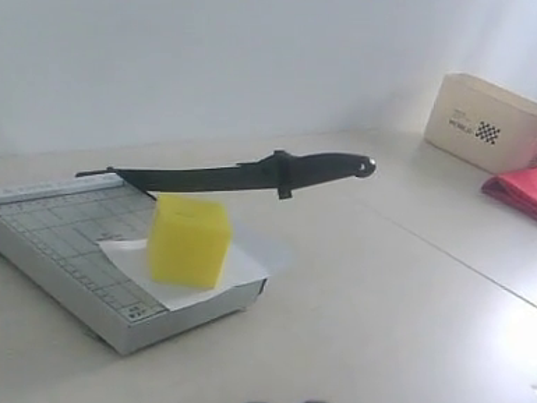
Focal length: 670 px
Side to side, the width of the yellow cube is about three inches.
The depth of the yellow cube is twenty-three inches.
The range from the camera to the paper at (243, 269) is twenty-seven inches.
